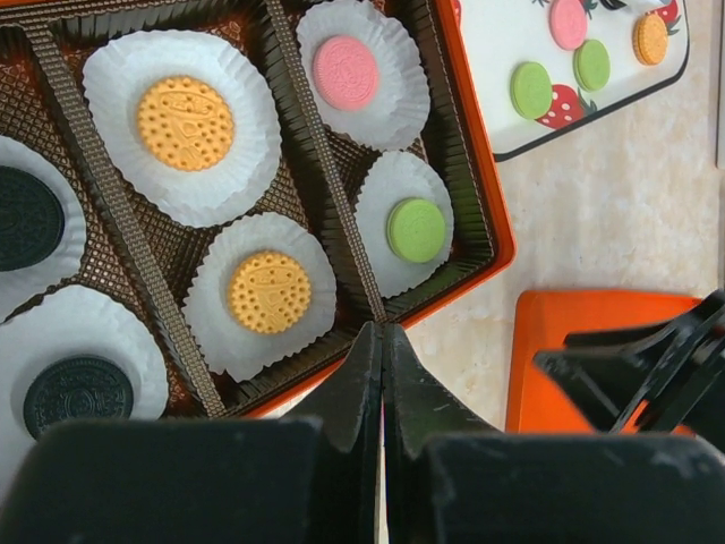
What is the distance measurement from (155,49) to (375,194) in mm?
150

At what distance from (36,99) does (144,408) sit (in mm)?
159

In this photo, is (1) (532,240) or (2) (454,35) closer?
(2) (454,35)

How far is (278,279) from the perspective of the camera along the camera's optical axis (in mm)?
288

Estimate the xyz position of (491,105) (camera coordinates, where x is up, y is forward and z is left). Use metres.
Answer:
(0.130, 0.380, -0.101)

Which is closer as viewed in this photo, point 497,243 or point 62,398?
point 62,398

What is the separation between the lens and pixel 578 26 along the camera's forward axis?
1.384ft

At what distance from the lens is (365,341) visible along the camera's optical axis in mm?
124

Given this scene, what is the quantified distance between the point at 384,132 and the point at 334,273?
0.334 feet

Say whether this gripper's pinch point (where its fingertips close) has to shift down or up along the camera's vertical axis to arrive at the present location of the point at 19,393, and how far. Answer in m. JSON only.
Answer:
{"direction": "down", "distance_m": 0.036}

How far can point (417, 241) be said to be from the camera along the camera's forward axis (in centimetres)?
34.0

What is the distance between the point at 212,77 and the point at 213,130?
0.029m

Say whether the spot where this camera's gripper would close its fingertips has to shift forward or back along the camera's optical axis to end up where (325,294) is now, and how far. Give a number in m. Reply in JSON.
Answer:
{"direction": "forward", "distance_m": 0.154}

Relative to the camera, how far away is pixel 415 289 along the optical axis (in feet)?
1.066

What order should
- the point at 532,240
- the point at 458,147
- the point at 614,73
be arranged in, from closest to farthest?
the point at 458,147, the point at 532,240, the point at 614,73

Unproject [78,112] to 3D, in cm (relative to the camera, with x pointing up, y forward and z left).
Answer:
(6.7, 20.8, 11.8)

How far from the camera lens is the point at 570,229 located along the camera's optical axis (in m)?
0.445

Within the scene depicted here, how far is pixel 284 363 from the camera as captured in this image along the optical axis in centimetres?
28.7

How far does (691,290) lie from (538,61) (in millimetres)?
362

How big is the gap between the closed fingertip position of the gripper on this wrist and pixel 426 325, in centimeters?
22.3

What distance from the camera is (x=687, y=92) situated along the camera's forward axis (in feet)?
1.753

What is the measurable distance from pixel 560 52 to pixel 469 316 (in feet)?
0.803

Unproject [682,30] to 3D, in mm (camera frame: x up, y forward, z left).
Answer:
(260, 506, -344)

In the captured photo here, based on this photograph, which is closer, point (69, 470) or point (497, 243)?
point (69, 470)

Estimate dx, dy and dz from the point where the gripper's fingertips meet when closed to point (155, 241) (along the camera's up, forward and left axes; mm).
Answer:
(35, 111, 114)

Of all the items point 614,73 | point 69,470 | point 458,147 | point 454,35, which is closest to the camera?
point 69,470

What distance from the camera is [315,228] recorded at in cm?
29.9
